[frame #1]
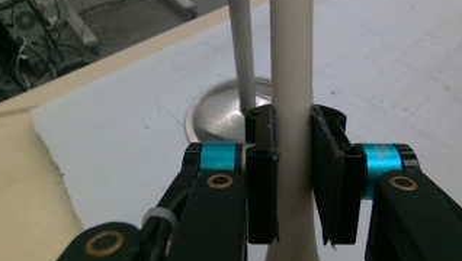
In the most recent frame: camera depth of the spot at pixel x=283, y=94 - 90 millimeters
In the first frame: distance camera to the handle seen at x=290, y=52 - 88 millimeters
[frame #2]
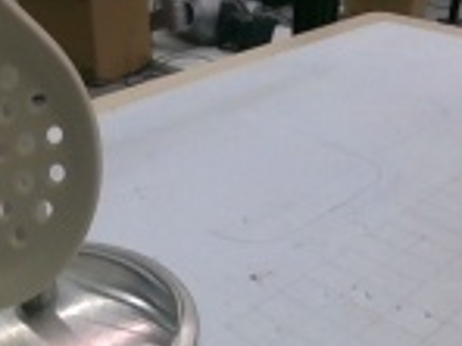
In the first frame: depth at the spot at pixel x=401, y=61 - 415 millimeters
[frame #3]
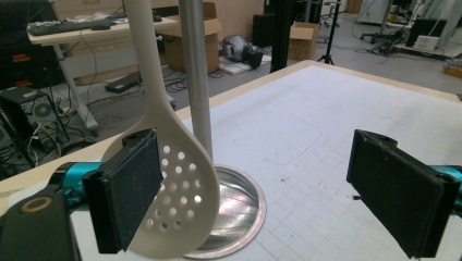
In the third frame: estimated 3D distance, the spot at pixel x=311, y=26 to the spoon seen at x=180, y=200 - 3036 millimeters
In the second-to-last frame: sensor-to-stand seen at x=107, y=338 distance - 304 millimeters
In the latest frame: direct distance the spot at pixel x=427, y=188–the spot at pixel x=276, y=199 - 267 millimeters
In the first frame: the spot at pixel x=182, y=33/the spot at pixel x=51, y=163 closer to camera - The spot at pixel x=51, y=163
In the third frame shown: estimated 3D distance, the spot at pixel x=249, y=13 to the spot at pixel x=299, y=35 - 902 millimeters
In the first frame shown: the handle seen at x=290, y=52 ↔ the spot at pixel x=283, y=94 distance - 12 millimeters
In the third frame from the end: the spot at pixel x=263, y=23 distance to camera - 515 millimeters
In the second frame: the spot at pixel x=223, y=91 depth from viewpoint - 606 millimeters
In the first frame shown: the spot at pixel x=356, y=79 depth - 400 millimeters
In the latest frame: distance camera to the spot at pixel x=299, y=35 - 2630 millimeters
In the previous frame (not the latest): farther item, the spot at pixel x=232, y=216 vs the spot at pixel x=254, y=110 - The spot at pixel x=254, y=110
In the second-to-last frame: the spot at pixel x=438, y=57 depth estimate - 700 millimeters
